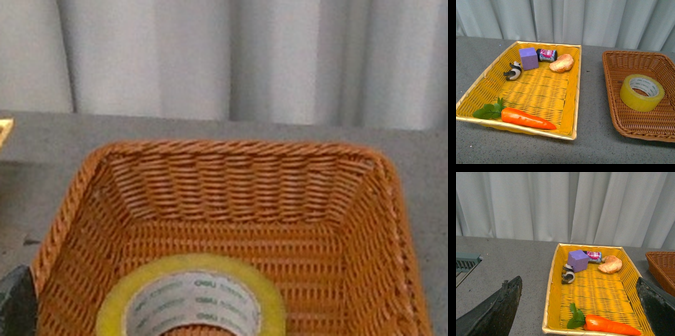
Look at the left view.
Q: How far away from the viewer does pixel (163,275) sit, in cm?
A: 41.5cm
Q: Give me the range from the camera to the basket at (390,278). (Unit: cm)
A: 42.0cm
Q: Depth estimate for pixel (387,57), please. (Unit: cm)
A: 68.1cm
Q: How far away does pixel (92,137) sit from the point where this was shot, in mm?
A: 685mm
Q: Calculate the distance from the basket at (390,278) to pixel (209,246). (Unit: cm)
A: 14.9cm
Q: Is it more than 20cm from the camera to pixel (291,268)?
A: Yes
